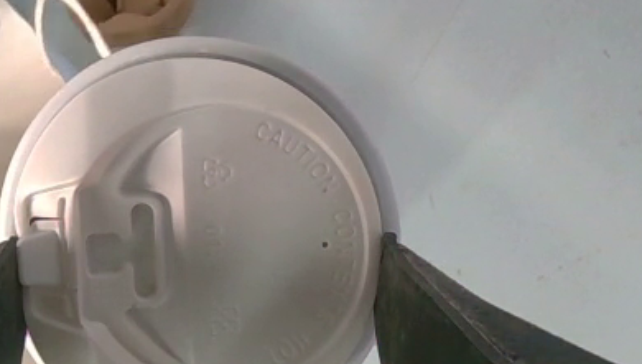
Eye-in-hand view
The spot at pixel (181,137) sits 14.0 cm from the camera.
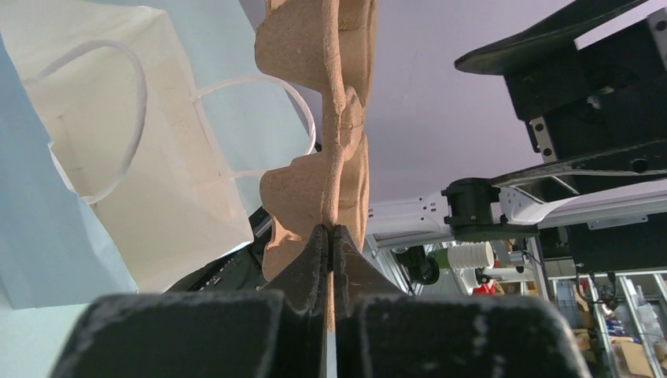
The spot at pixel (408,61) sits 74.3 cm from the camera.
